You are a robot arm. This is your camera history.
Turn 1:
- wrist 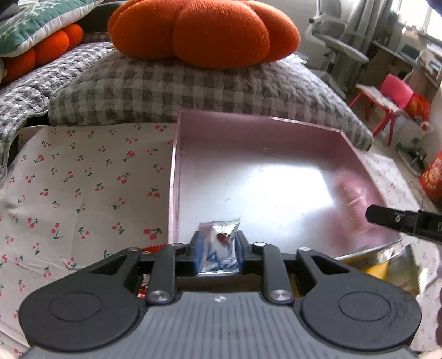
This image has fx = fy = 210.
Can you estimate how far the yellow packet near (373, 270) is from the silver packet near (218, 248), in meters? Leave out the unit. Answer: 0.150
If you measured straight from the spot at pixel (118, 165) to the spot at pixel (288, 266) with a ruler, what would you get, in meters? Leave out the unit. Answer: 0.222
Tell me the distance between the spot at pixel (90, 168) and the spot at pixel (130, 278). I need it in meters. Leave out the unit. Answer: 0.209
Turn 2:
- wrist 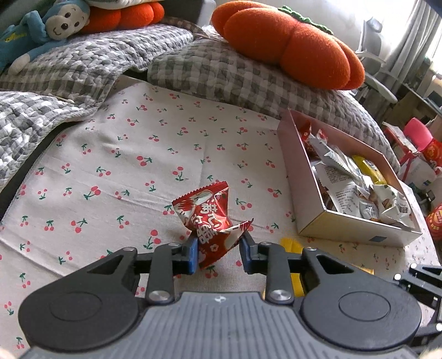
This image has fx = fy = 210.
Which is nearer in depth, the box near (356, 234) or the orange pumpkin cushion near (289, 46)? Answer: box
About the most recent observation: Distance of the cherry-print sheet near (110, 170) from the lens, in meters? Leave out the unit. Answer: 0.194
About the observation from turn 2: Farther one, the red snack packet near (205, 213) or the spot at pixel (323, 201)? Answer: spot at pixel (323, 201)
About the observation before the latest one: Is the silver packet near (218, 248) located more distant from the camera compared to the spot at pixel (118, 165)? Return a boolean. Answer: False
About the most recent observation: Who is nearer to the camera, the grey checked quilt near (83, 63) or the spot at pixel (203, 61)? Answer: grey checked quilt near (83, 63)
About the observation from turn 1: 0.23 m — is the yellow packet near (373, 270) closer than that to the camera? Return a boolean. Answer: True
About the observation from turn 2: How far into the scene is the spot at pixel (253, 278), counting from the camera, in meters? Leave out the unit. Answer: 0.164
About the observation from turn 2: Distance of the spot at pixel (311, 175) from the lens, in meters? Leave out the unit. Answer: 0.198
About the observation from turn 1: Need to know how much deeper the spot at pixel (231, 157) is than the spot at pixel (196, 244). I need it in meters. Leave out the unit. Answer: 0.149
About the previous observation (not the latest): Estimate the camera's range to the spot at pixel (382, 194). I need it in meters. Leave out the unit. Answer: 0.205
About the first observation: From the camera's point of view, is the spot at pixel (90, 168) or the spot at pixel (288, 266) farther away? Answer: spot at pixel (90, 168)
